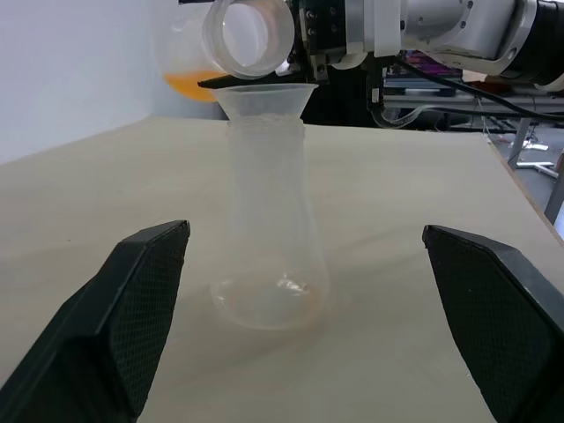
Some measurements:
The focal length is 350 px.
extra depth of pixel (x=431, y=248) over pixel (x=124, y=388) (centimeters) = 3.6
pixel (x=538, y=65) vs pixel (x=491, y=327) nearer = pixel (x=491, y=327)
sensor-to-pixel (x=457, y=21) distance (centimeters) = 24.3
